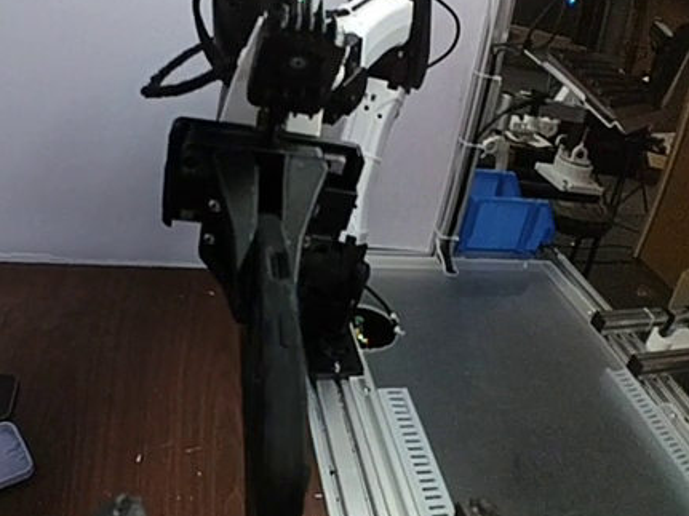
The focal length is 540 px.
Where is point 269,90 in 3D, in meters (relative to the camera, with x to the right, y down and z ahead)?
(-0.032, -0.073, 0.224)

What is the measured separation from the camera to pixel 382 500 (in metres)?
0.500

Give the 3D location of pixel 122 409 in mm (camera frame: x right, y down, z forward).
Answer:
(-241, 168, 538)

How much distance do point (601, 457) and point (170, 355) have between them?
547 mm

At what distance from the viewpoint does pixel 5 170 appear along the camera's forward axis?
713 mm

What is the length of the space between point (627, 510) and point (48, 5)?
0.975 m

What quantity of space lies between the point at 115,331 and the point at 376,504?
39.1cm

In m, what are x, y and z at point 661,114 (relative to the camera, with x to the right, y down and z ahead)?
(0.597, -0.263, 0.870)

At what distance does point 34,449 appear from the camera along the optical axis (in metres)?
0.463

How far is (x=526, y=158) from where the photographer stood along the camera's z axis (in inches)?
57.32

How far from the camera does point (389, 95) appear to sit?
0.594 m

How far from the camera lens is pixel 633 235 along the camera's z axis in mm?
3257

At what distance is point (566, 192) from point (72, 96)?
1.190 meters

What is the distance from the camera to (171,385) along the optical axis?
58.6 cm

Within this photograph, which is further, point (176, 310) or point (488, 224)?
point (488, 224)

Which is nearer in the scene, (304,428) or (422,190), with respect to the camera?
(304,428)

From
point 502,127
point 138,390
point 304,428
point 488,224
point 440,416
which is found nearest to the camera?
point 304,428

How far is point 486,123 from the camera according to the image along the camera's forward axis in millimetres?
823

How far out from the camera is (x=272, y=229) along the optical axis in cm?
23.0

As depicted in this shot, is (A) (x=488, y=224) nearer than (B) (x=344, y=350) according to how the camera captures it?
No

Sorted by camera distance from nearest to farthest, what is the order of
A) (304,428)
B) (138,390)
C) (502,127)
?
(304,428), (138,390), (502,127)

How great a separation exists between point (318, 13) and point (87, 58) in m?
0.609

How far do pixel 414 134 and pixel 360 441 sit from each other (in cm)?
48.7
